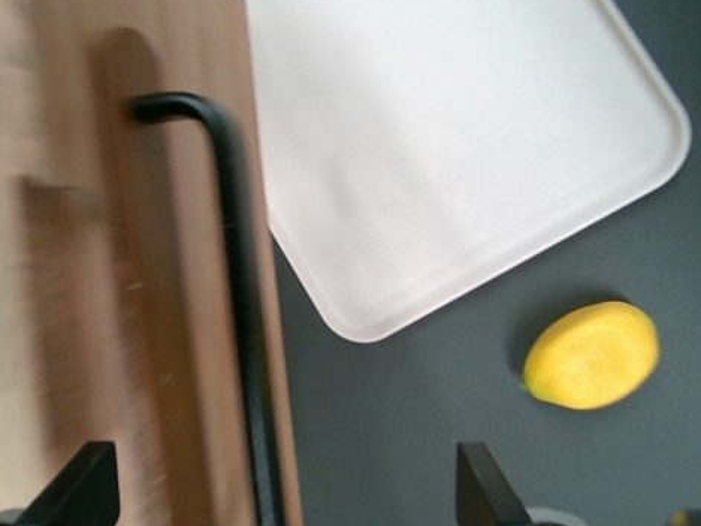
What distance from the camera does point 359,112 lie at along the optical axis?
41.8cm

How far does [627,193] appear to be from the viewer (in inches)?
15.04

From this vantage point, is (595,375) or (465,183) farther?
(465,183)

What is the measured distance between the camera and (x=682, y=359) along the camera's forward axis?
0.388 meters

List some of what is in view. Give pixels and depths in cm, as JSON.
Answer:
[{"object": "handle", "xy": [242, 316], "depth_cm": 16.9}]

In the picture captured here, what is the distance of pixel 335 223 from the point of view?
43.2 cm

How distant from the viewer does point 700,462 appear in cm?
39.4

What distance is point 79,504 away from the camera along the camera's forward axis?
0.386ft

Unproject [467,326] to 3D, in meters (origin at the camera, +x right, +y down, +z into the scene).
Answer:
(0.083, 0.046, 0.421)

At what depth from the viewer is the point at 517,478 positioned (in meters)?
0.426

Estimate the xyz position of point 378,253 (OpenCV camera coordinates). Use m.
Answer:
(0.020, -0.007, 0.428)

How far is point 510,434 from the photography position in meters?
0.423

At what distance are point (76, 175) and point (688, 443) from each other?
409 millimetres

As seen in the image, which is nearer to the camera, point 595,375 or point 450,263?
point 595,375

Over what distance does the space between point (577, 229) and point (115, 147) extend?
31.3 centimetres

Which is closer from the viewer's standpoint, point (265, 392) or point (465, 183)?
point (265, 392)

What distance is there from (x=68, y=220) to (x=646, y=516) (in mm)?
421

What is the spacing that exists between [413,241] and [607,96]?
15.7cm
